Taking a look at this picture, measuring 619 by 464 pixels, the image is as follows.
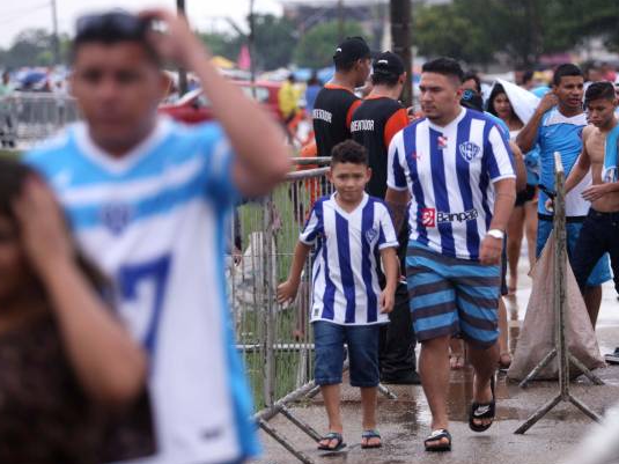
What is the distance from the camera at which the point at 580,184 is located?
10.8m

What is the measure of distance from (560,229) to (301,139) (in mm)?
30941

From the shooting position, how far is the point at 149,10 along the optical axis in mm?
3360

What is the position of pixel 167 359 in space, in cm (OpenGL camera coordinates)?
(-31, -28, -330)

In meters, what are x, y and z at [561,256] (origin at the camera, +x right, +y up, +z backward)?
(1.42, -0.14, -8.53)

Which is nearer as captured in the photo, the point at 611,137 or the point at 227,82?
the point at 227,82

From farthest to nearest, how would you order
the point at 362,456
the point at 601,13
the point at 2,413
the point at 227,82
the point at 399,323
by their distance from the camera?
the point at 601,13 → the point at 399,323 → the point at 362,456 → the point at 227,82 → the point at 2,413

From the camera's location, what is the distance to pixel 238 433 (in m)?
3.41

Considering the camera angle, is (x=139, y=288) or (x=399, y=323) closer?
(x=139, y=288)

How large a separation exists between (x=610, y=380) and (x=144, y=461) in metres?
7.04

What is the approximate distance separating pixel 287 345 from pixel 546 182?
2752 millimetres

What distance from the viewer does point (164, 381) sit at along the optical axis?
329cm

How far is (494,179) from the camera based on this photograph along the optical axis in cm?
786

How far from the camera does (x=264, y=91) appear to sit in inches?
1989

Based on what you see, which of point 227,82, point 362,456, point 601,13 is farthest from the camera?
point 601,13

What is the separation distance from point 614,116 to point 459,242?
10.4 feet

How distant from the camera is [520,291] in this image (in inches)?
564

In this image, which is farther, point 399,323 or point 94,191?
point 399,323

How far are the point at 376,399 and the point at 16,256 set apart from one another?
229 inches

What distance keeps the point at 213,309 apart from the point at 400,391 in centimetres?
660

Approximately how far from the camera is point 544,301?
975cm

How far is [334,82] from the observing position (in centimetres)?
1029

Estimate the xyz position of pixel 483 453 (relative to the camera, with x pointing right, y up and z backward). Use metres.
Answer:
(0.90, -1.14, -7.86)
